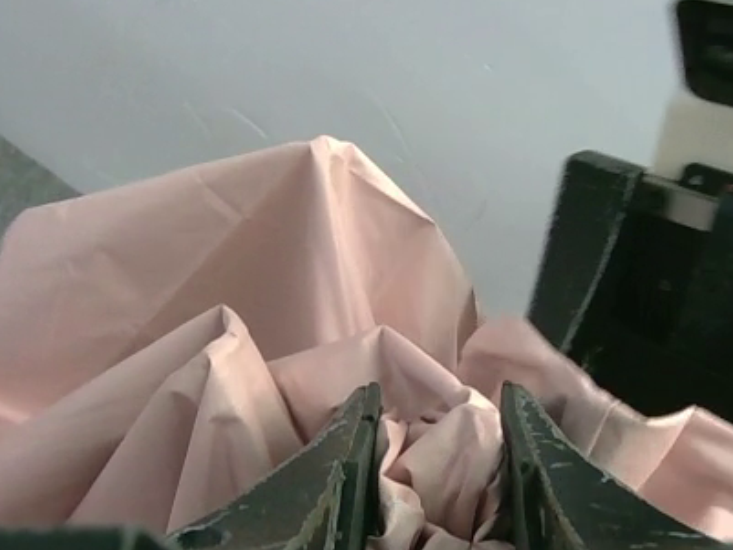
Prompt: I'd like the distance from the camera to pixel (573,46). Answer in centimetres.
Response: Depth: 69.3 centimetres.

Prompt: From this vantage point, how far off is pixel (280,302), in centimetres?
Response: 21.1 centimetres from the camera.

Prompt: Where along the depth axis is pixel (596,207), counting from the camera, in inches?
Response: Around 7.4 inches.

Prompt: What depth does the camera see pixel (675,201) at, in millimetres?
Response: I'd estimate 187 millimetres.

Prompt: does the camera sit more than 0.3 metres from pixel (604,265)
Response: no

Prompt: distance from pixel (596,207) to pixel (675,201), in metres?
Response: Close to 0.022 metres.

